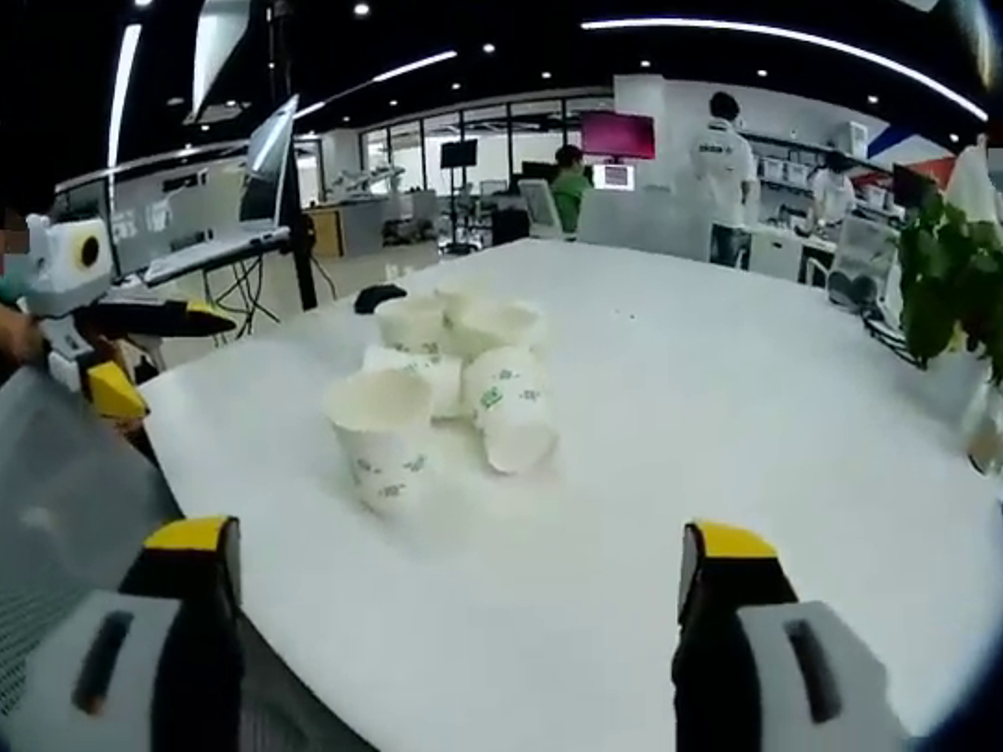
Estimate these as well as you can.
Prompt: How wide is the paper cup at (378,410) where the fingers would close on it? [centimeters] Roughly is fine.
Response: 6 cm

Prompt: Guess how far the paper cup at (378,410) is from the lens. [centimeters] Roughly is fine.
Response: 26 cm

